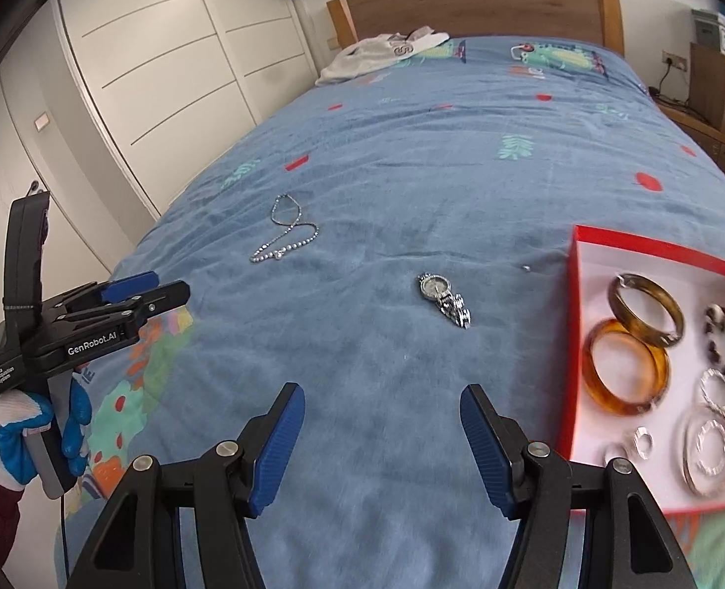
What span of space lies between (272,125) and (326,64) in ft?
4.16

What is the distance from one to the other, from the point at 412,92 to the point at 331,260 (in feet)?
2.06

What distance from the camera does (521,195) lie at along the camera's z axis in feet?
0.93

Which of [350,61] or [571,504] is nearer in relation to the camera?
[571,504]

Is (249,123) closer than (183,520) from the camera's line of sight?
No

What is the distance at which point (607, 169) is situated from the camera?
28.4 cm

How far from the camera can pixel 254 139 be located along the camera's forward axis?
79.2cm

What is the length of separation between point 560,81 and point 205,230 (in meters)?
1.00

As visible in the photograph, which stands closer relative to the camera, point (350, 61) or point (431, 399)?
point (431, 399)

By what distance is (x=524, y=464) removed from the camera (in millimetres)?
64

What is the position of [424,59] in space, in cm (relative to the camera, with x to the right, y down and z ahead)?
(23.2, -96.7, 95.6)

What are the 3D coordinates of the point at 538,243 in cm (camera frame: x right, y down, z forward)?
(15.4, -4.7, 23.4)

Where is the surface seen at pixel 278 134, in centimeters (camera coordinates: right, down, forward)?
(-22.7, -42.7, 71.3)

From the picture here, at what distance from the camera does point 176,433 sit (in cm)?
23.1

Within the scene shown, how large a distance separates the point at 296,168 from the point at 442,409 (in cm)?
44.2

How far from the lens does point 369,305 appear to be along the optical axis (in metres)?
0.25

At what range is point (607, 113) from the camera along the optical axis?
41.4 centimetres

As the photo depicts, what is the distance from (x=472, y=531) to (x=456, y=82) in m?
0.93

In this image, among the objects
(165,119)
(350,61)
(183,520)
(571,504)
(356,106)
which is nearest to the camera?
(571,504)

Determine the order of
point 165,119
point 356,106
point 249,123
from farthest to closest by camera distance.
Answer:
1. point 249,123
2. point 165,119
3. point 356,106

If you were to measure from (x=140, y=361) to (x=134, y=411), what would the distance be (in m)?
0.07

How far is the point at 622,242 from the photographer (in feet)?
0.58

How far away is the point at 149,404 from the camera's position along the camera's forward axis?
0.872ft
